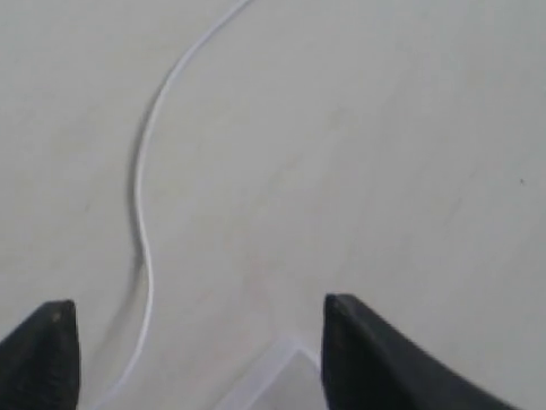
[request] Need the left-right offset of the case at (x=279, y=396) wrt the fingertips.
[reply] right by 26 millimetres
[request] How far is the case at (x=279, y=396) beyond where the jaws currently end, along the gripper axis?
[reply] 44 millimetres
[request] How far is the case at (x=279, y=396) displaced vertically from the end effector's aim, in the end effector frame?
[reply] down by 54 millimetres
